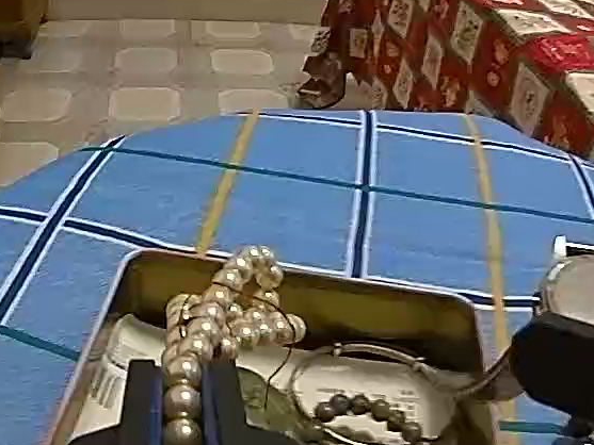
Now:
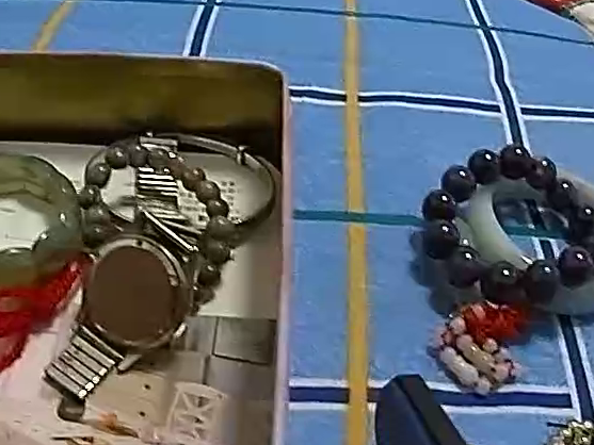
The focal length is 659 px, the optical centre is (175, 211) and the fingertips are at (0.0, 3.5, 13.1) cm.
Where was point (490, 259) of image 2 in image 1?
out of view
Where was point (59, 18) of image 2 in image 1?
[224, 192]
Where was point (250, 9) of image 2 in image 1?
[400, 196]
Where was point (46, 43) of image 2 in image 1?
[215, 222]
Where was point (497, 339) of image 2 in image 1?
out of view
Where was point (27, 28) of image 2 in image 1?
[193, 200]
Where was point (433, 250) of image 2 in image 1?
out of view
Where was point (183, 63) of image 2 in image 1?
[387, 288]
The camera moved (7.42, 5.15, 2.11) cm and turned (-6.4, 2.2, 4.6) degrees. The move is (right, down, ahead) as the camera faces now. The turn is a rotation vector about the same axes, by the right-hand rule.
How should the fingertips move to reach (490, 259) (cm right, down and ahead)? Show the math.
Same point in image 1: out of view, so can't triangulate
Estimated depth ~ 20.9 cm
Right of the camera ~ 10.9 cm
Down from the camera ~ 1.7 cm
From the fingertips = (right, down, depth) - fingertips = (10.9, 1.7, 20.9) - (0.0, 3.5, 13.1) = (10.9, -1.8, 7.8) cm
Between the fingers? no
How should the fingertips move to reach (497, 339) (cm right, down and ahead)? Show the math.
Same point in image 1: out of view, so can't triangulate
Estimated depth ~ 19.0 cm
Right of the camera ~ 10.3 cm
Down from the camera ~ 4.1 cm
From the fingertips = (right, down, depth) - fingertips = (10.3, 4.1, 19.0) - (0.0, 3.5, 13.1) = (10.3, 0.6, 5.9) cm
Between the fingers? no
